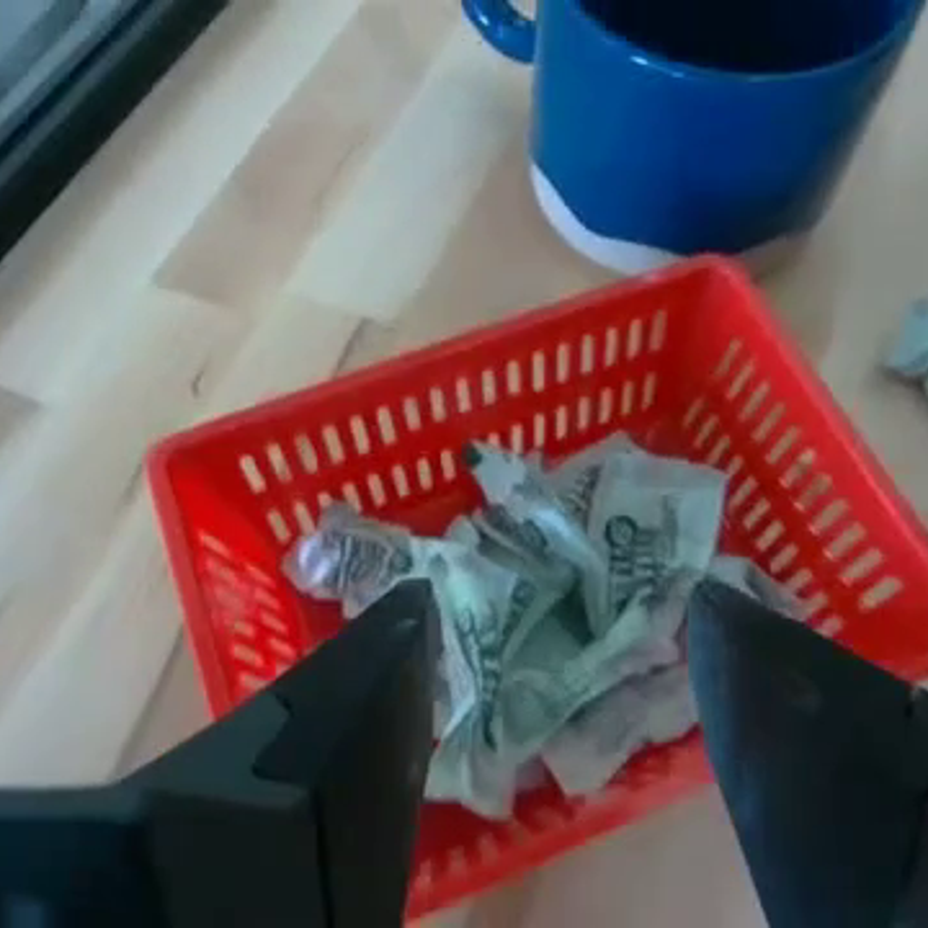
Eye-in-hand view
If the mug near column 702, row 94 were moved to the opposite side of the gripper, would it then be to the left of the gripper from the camera's view? Return JSON.
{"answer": "yes"}

Which side should I shove the basket near column 656, row 359 from, left or right, so it slides out of the frame across the more distant side edge? Return JSON.
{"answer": "right"}

